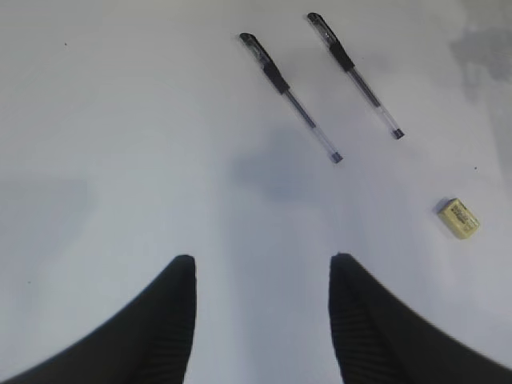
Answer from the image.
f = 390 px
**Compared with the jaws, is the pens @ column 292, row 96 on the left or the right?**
right

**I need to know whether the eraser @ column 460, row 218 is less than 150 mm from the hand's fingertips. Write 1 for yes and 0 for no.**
0

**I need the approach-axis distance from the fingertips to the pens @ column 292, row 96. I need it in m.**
0.274

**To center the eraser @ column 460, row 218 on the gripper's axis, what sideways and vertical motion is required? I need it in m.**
right by 0.184 / down by 0.093

